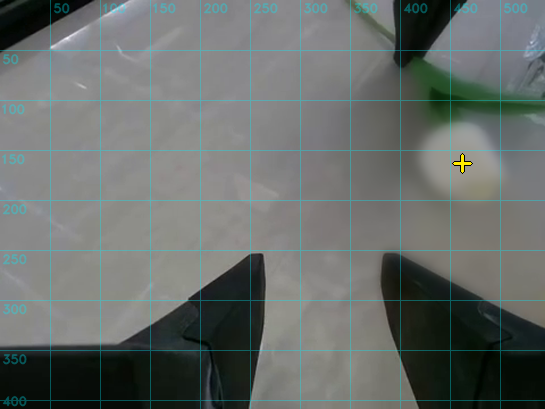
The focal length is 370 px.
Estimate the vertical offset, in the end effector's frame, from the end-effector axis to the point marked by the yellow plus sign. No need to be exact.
Up by 1cm.
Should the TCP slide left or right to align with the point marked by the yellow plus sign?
Right.
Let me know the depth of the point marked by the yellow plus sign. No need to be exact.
20cm.
